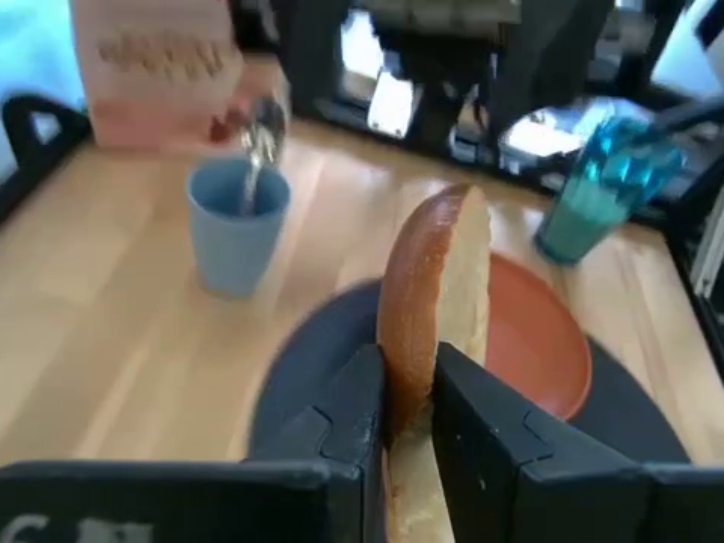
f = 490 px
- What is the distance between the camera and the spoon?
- 0.372 m
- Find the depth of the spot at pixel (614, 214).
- 0.501 m
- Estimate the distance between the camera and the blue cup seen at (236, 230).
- 0.349 m
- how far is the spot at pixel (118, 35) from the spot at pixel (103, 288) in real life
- 0.221 m
